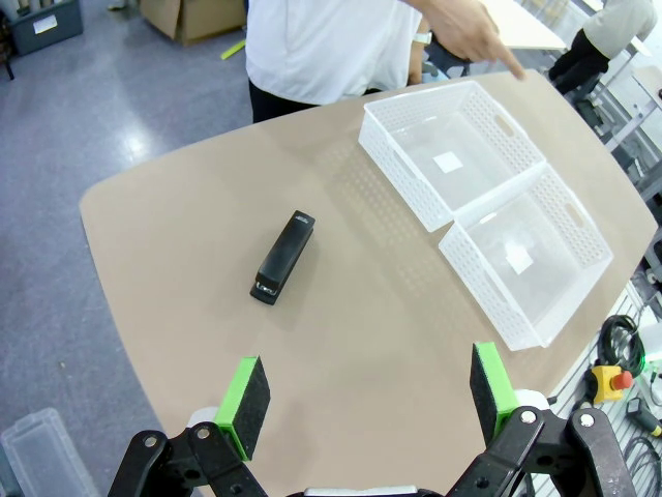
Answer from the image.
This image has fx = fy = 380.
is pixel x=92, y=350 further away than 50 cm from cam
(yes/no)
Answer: yes
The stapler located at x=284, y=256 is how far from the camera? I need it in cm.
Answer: 42.1 cm
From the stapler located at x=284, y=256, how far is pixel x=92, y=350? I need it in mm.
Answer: 1108 mm
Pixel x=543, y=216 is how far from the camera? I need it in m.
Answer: 0.633 m
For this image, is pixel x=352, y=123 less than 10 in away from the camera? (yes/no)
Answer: no
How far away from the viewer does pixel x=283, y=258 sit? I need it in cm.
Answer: 41.9 cm
